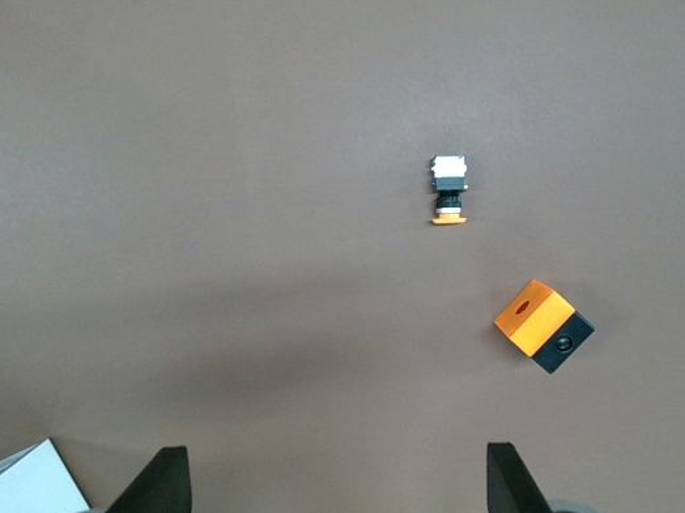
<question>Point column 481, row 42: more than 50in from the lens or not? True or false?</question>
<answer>False</answer>
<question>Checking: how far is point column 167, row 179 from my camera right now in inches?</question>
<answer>23.9</answer>
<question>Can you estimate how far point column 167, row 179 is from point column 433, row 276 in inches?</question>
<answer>13.1</answer>
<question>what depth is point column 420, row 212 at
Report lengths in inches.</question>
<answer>23.4</answer>
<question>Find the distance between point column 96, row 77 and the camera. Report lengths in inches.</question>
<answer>23.5</answer>
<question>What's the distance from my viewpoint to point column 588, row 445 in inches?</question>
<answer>24.2</answer>
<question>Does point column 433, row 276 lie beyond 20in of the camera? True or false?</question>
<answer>True</answer>
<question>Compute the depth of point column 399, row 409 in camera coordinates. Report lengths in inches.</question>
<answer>24.6</answer>
